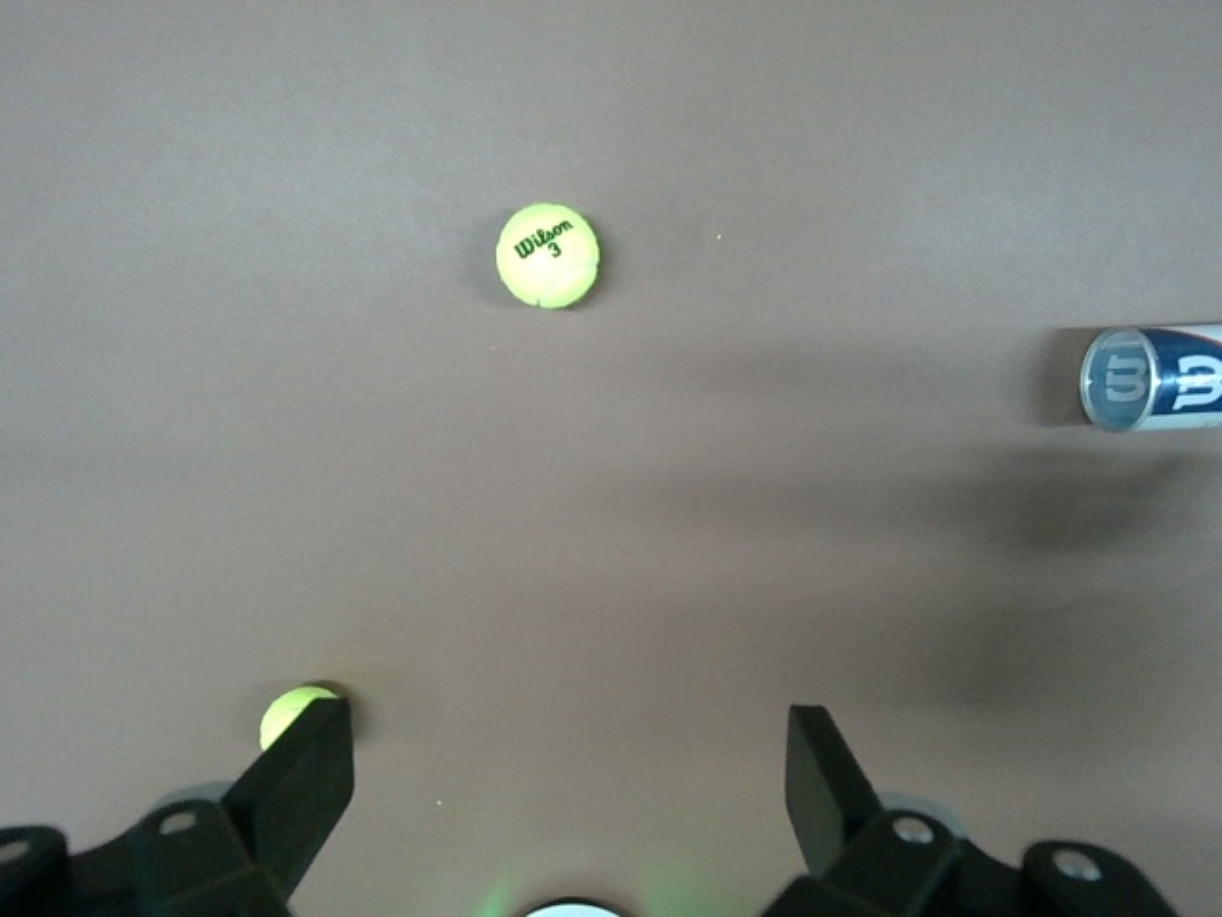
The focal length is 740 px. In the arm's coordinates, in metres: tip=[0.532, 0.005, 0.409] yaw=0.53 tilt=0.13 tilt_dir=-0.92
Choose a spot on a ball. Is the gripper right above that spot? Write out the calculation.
Ball: pixel (548, 247)
Where the gripper would land: (594, 431)
Offset right in the image ≈ -0.026 m
Offset up in the image ≈ 0.132 m
Image right, in the arm's axes = (cos(yaw), sin(yaw)) = (cos(0.53), sin(0.53)) = (0.863, 0.506)
Image up, in the arm's axes = (-sin(yaw), cos(yaw)) = (-0.506, 0.863)
Move = offset right × image right + offset up × image up = -0.026 × (0.863, 0.506) + 0.132 × (-0.506, 0.863) = (-0.089, 0.101) m
Goal = tip + move = (0.532, 0.005) + (-0.089, 0.101) = (0.443, 0.106) m
Distance to move = √((-0.089)² + 0.101²) = 0.135 m
Lined up (within 0.02 m)? 0.135 ≥ 0.02, so no
